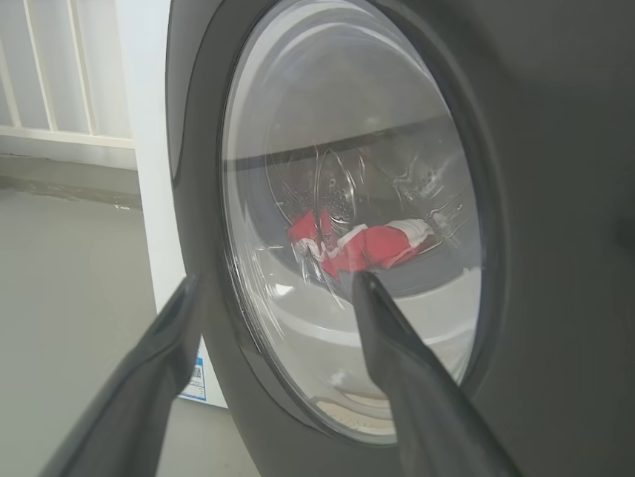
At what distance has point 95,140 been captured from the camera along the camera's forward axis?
1204 millimetres

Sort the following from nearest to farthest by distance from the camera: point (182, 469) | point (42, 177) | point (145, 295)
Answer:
point (182, 469) → point (145, 295) → point (42, 177)

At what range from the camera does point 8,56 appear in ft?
3.496

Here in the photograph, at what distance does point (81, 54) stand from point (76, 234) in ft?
1.909

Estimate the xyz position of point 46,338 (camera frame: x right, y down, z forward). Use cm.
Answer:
(-58.3, 21.8, 72.6)

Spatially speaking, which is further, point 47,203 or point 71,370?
point 47,203

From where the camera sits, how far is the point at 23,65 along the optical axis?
108.3cm

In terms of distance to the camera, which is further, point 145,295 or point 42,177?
point 42,177

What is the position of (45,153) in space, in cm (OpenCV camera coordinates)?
(-106.7, -33.1, 129.7)

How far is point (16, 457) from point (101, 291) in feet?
1.385

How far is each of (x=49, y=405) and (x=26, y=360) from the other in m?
0.140

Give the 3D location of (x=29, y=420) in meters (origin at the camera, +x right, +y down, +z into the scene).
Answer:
(-0.493, 0.315, 0.574)

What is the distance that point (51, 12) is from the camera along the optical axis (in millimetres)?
1002

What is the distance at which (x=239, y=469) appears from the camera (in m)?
0.560

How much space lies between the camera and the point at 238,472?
556mm

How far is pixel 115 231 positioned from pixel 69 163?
472 mm

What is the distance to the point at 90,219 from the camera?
118.2 centimetres

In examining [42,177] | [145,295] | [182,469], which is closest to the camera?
[182,469]

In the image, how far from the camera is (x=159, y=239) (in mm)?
487

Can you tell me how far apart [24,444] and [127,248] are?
1.965 ft

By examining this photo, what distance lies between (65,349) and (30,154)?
101.8 centimetres

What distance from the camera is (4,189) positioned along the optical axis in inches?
51.71
